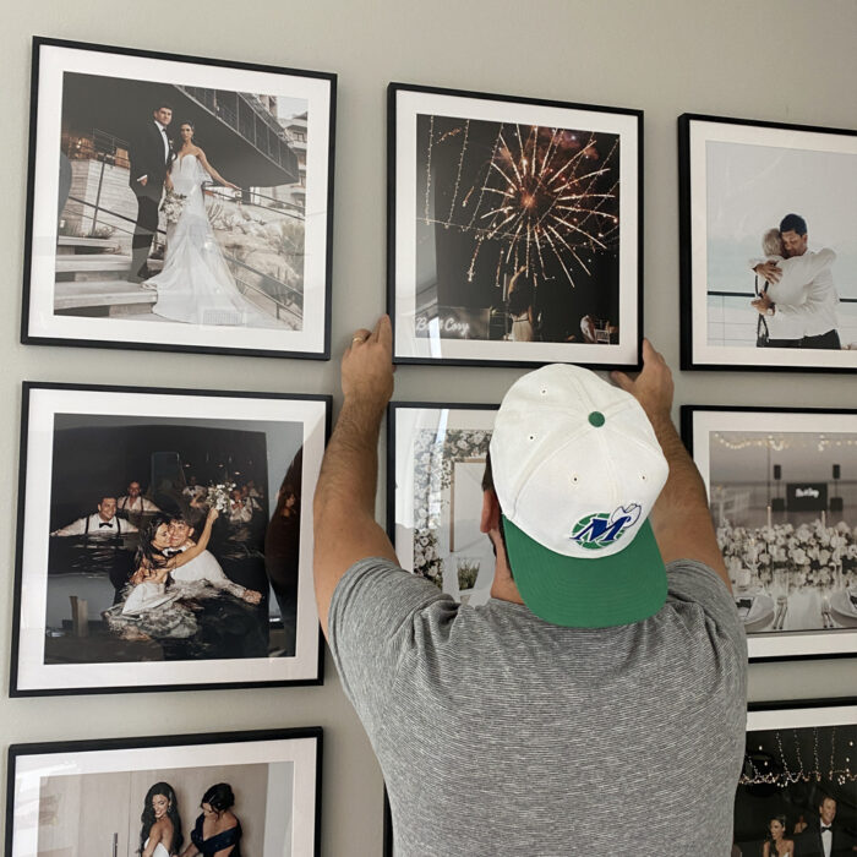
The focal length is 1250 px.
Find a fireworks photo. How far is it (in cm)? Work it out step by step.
Location: (513, 232)
Edges: (467, 99), (557, 359)
Size in pixels = √((557 - 467)² + (359 - 99)²) = 275 px
Physical size ≈ 39.3 cm
Distance from the camera = focal length × physical size / size in pixels = 1250 × 39.3 / 275 = 178.6 cm
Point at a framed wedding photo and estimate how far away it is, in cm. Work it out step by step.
Location: (178, 203)
Edges: (31, 108), (327, 299)
Size in pixels = √((327 - 31)² + (299 - 108)²) = 352 px
Physical size ≈ 47.2 cm
Distance from the camera = focal length × physical size / size in pixels = 1250 × 47.2 / 352 = 167.6 cm
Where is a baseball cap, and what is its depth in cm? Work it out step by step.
Location: (578, 498)
Edges: (556, 364), (602, 626)
Size in pixels = √((602 - 556)² + (626 - 364)²) = 266 px
Physical size ≈ 29.7 cm
Distance from the camera = focal length × physical size / size in pixels = 1250 × 29.7 / 266 = 139.6 cm
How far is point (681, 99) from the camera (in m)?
1.89
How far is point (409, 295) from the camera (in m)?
1.75
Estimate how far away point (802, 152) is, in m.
1.91
